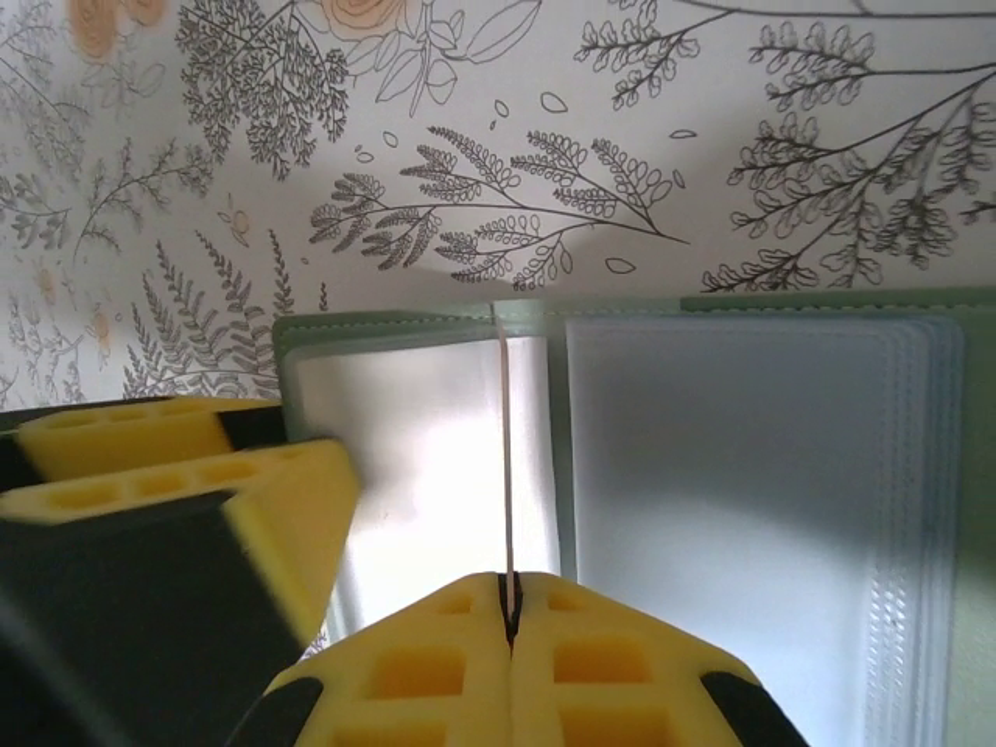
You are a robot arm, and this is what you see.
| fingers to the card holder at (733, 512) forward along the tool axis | 24 millimetres |
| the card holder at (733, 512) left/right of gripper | right |
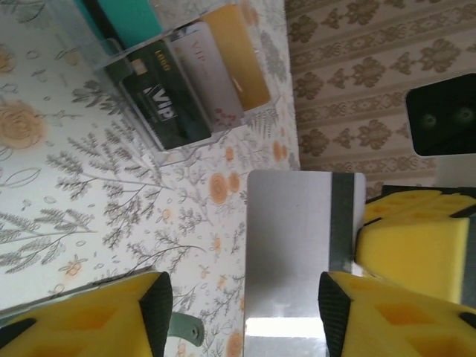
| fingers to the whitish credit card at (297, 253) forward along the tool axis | 16 millimetres |
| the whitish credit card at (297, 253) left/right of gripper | right |
